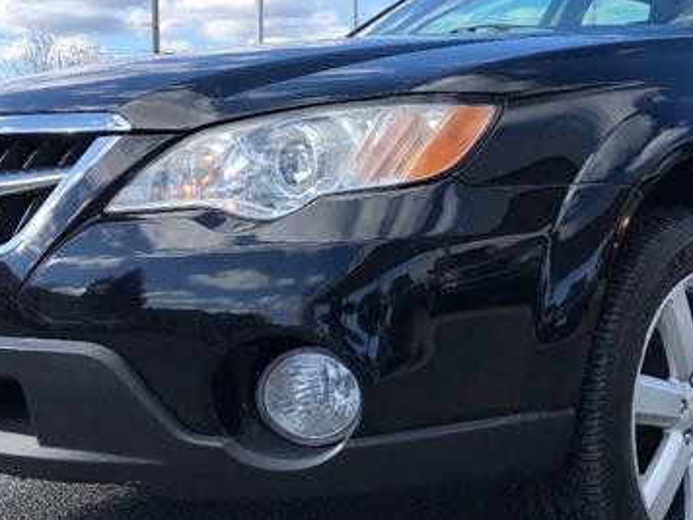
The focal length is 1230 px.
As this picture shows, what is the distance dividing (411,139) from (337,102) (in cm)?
15

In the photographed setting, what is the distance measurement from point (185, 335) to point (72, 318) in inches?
7.9

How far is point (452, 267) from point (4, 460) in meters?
0.84

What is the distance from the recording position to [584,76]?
2294 mm

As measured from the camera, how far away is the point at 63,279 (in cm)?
212

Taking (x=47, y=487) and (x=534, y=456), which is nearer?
(x=534, y=456)

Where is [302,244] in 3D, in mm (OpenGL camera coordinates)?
(-71, 26, -2026)

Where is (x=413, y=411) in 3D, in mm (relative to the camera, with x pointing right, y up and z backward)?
(113, -251, -2050)

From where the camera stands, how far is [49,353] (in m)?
2.10

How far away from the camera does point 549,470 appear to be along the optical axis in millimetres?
2154

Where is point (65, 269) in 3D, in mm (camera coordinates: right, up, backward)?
(-472, -15, -2126)

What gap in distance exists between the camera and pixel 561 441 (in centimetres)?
215

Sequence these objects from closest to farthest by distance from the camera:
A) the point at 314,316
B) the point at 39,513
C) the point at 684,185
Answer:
the point at 314,316
the point at 684,185
the point at 39,513

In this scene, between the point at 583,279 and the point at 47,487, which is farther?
the point at 47,487

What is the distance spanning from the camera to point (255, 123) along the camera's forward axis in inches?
84.6

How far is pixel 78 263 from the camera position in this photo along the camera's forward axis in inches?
83.4

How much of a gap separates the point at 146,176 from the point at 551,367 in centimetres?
78

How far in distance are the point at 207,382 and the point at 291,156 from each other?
1.33 ft

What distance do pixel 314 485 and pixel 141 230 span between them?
0.52m

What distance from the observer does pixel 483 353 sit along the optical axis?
2079 millimetres

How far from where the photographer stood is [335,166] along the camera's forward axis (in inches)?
82.5

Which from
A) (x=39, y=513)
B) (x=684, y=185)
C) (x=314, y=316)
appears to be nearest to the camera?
(x=314, y=316)
